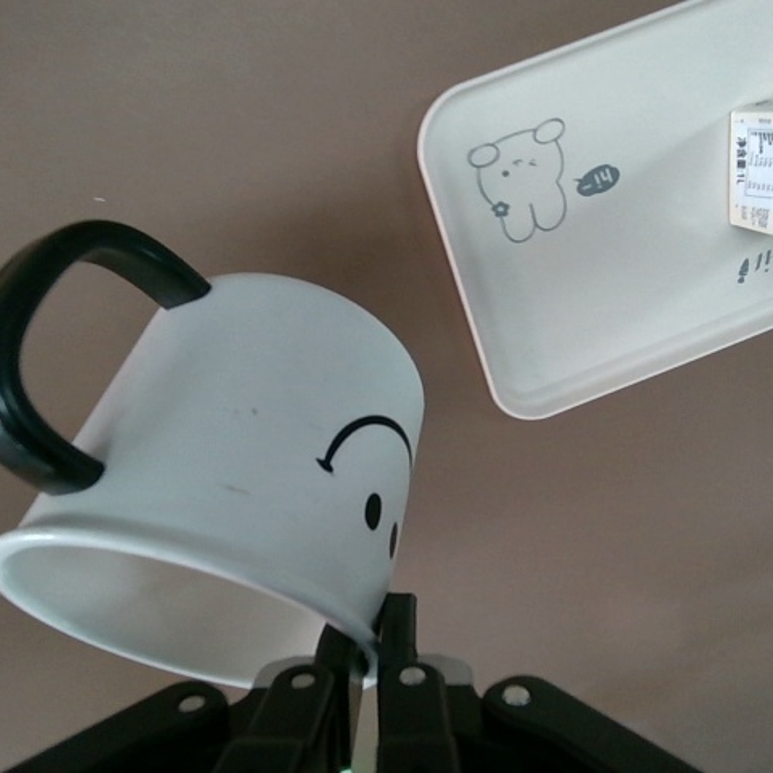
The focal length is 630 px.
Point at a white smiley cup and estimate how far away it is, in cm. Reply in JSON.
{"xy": [218, 516], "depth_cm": 11.3}
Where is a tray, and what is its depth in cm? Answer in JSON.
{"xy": [575, 161], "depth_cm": 37.1}
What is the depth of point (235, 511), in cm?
11.5
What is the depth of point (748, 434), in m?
0.489
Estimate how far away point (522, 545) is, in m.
0.494
